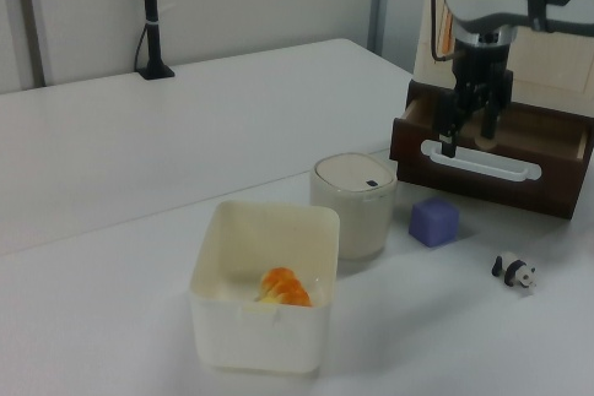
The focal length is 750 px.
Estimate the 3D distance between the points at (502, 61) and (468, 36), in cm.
6.3
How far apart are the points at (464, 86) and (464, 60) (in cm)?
3.6
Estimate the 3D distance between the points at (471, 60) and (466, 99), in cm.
5.9
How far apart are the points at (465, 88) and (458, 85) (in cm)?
1.2
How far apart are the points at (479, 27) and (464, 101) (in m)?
0.194
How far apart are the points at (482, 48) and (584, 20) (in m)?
0.269
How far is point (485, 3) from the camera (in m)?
0.812
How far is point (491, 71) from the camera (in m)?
1.001
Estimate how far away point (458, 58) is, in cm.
100.9
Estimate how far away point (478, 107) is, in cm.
105.9
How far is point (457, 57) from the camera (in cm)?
101.1
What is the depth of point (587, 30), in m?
0.736
